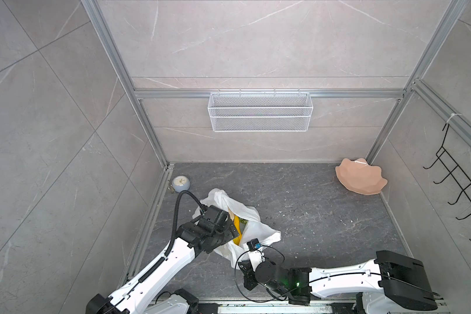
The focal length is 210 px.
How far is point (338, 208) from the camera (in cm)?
104.1
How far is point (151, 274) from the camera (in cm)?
45.4
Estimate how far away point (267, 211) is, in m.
1.033
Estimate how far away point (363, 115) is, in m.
1.037
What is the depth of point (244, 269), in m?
0.723
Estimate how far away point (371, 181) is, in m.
1.111
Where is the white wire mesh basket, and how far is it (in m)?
(295, 114), 0.896 m
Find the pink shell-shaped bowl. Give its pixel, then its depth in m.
(361, 177), 1.141 m
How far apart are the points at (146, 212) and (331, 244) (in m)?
0.909
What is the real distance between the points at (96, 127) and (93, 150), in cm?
8.6
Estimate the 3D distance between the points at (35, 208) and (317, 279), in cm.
73.7
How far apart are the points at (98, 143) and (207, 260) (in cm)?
59.3
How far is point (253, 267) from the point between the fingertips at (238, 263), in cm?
9.5
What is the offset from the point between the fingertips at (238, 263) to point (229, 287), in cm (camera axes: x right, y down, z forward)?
-3.9, 12.0, 6.7
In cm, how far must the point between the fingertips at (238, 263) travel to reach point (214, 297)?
18.2
